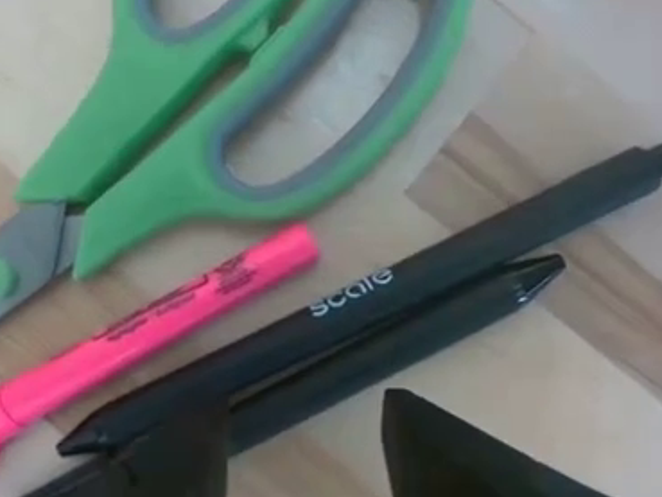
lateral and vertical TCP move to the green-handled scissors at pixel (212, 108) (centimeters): 1.8 left and 5.2 up
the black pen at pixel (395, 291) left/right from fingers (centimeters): 1.8 right
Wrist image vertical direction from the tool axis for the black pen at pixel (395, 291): up
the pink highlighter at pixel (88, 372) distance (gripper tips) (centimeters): 4.8
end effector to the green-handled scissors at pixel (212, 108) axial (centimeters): 2.8
